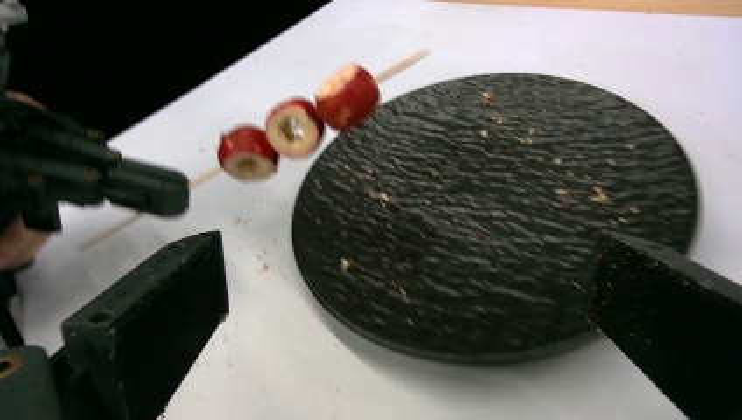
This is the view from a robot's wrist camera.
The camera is 17.5 cm above the table.
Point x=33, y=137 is 11.1 cm above the table.
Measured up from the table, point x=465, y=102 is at 1.8 cm.
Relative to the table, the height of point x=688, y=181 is 2.2 cm.
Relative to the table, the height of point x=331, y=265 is 1.8 cm.
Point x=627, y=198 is 1.6 cm above the table.
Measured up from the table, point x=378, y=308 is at 1.9 cm.
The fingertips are 9.0 cm off the table.
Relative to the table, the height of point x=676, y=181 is 2.1 cm.
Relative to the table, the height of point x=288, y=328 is 0.0 cm.
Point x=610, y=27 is 0.0 cm above the table.
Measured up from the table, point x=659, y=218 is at 1.8 cm.
